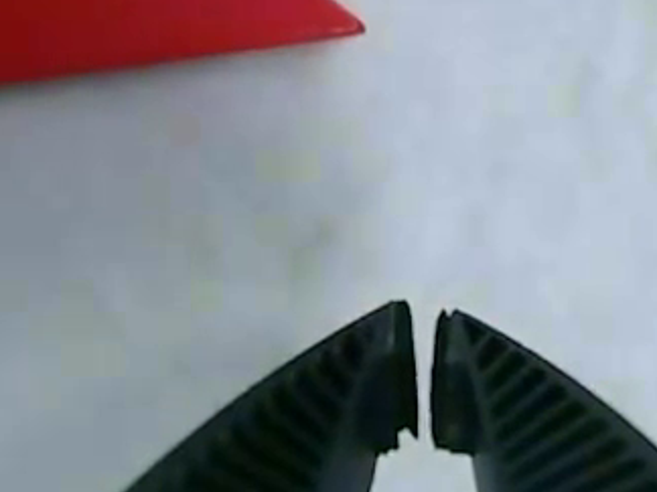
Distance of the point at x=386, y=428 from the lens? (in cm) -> 12.1 cm
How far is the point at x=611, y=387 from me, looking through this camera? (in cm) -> 15.4 cm
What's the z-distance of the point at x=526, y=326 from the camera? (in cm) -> 15.1 cm
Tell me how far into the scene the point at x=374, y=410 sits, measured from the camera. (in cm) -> 11.8 cm
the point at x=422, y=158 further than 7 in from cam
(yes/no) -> no
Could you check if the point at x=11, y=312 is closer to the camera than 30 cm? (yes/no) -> yes
